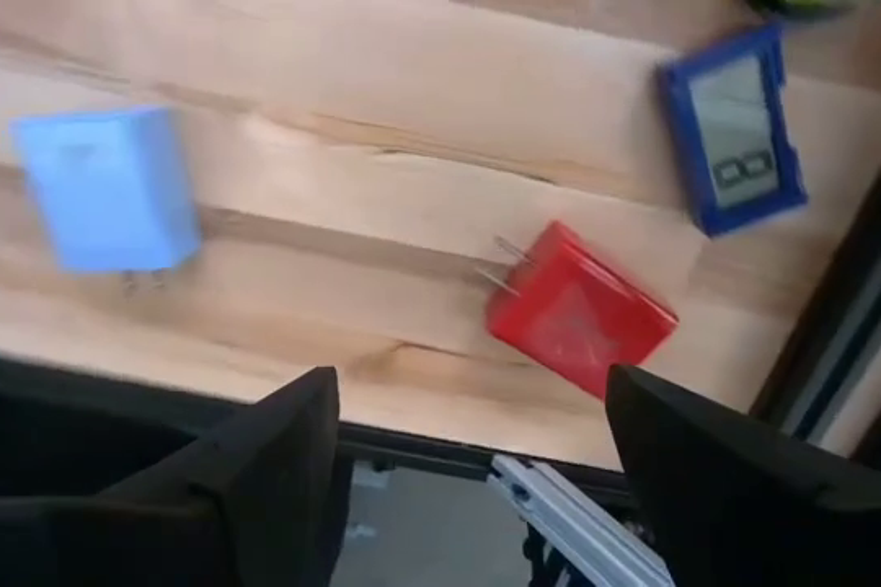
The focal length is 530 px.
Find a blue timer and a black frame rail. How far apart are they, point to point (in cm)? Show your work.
Blue timer: at (733, 147), depth ≈ 19.0 cm
Black frame rail: at (863, 310), depth ≈ 19.9 cm
Gap across the image ≈ 8.2 cm
Depth gap = 19.9 - 19.0 = 0.9 cm
Total distance = √(gap across the image² + depth gap²) = √(8.2² + 0.9²) = 8.2 cm
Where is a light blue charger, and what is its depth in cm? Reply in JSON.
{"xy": [106, 186], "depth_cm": 18.1}
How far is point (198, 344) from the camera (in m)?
0.245
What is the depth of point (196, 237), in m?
0.216
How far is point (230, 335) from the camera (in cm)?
24.1
